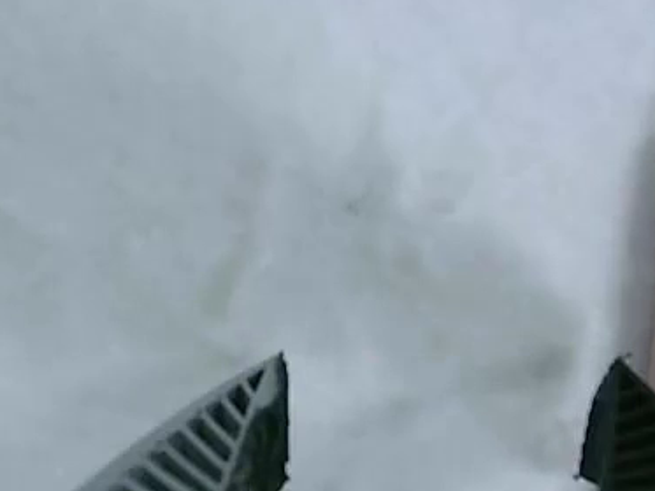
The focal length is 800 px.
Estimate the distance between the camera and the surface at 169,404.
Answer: around 126 millimetres
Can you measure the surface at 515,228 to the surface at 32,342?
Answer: around 75 millimetres
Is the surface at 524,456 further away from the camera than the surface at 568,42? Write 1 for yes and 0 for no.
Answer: 1
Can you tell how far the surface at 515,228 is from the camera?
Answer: around 116 millimetres
